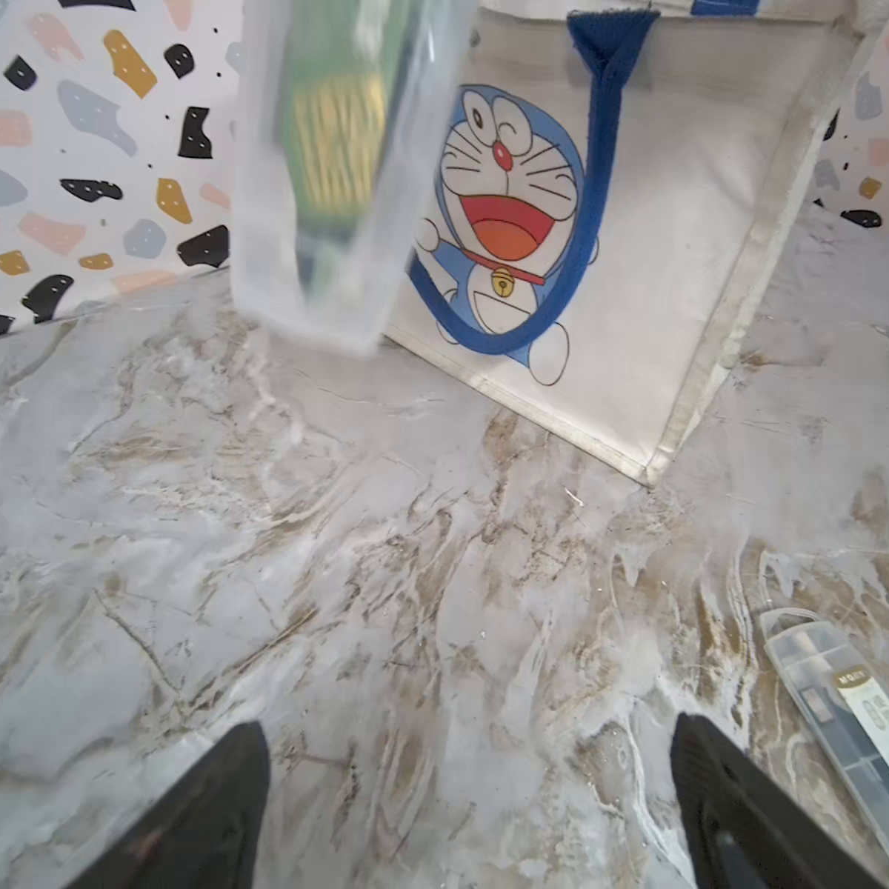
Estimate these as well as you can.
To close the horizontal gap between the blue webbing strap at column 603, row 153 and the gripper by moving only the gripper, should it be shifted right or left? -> right
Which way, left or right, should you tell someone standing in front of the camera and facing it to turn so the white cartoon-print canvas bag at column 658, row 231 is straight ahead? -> left
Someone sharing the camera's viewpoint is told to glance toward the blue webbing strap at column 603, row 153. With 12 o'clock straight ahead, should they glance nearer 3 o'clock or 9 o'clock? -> 3 o'clock
